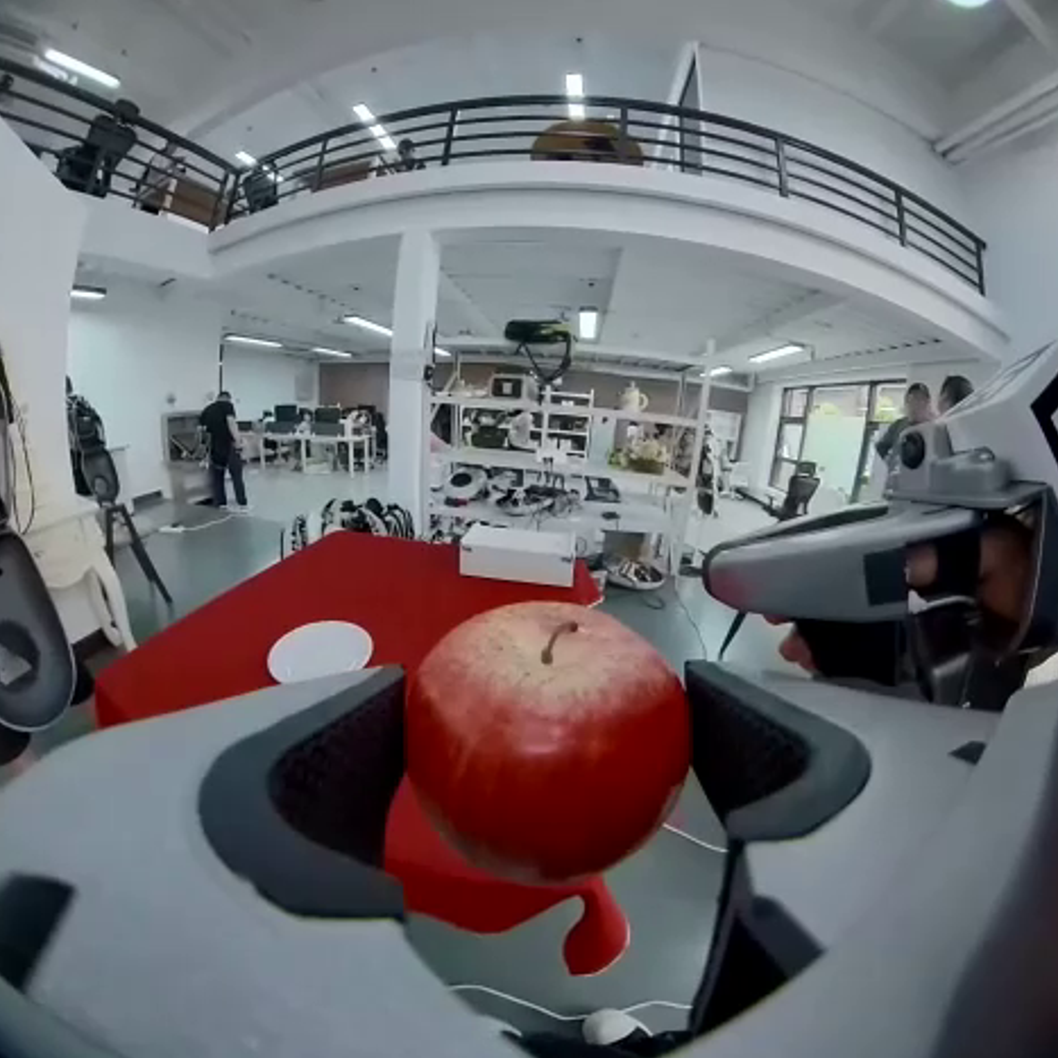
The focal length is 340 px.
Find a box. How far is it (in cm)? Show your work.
Position in the image: (519, 553)
Opposite edges: (458, 550), (575, 560)
Apparent span = √((575 - 458)² + (560 - 550)²) = 117 px
Physical span ≈ 25.1 cm
Depth = focal length × physical span / apparent span = 340 × 25.1 / 117 = 72.9 cm
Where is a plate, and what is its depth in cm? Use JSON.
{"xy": [318, 653], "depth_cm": 42.9}
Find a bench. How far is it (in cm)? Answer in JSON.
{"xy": [424, 585], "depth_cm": 67.3}
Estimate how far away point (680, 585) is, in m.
2.419
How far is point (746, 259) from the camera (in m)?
1.905
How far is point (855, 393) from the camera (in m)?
4.285
